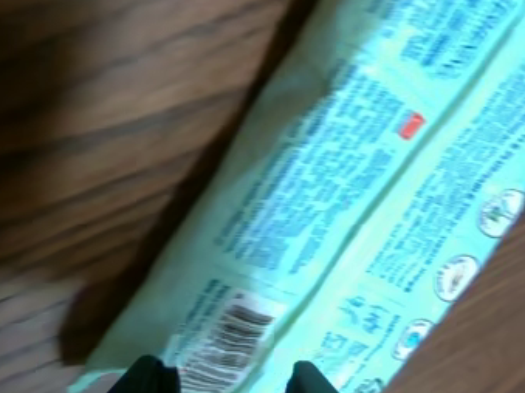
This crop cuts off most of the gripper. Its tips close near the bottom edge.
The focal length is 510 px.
The end effector points straight at the packet @ (426, 99) after shifting 1.5 in to the right and 1.9 in up.
In the gripper's forward direction, the gap from the tips to the packet @ (426, 99) measures 0.9 in.
